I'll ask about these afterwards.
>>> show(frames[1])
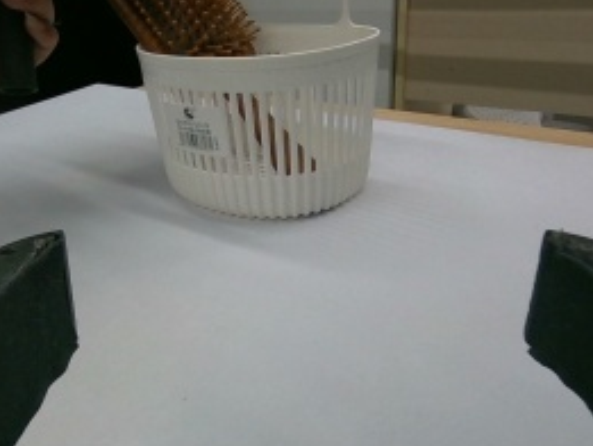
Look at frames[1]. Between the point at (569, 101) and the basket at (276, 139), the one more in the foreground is the basket at (276, 139).
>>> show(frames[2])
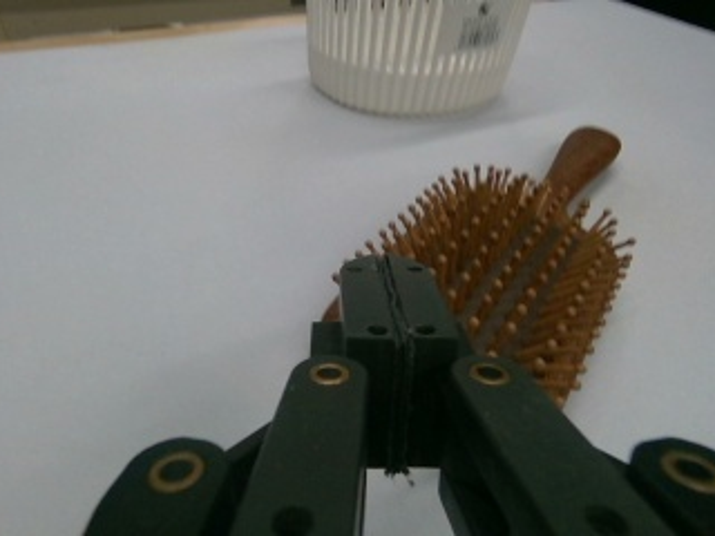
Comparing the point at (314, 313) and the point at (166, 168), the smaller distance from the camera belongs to the point at (314, 313).
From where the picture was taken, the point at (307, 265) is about 210 mm away.
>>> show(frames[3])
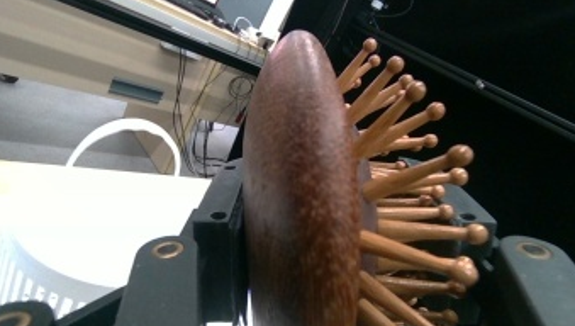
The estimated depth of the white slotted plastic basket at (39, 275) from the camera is 200 mm.
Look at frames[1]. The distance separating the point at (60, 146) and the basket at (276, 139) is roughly 273 mm.
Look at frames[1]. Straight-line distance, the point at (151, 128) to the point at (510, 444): 417 mm.
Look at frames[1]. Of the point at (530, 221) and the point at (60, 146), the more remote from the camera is the point at (60, 146).
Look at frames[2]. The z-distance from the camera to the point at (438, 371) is 79 mm.
